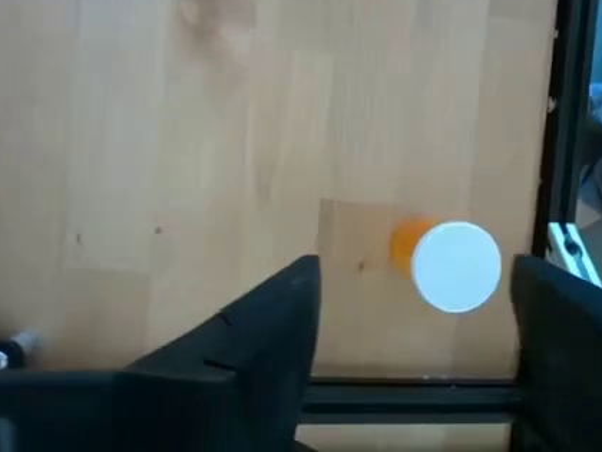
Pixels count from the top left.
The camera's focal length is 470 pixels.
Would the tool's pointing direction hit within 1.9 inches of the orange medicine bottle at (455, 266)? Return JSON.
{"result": false}
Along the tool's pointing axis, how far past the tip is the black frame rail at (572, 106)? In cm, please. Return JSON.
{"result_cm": 22.1}
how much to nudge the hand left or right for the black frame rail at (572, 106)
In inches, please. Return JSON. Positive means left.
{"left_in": -5.1}
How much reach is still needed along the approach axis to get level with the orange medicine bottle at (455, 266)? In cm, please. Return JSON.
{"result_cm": 11.3}
